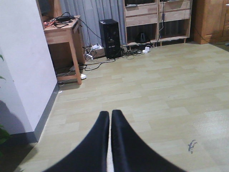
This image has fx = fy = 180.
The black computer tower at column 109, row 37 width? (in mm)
253 mm
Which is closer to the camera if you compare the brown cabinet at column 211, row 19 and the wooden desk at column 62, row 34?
Should be the wooden desk.
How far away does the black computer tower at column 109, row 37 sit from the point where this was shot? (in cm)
Roughly 287.6 cm from the viewpoint.
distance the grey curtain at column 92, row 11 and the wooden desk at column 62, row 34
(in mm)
1573 mm
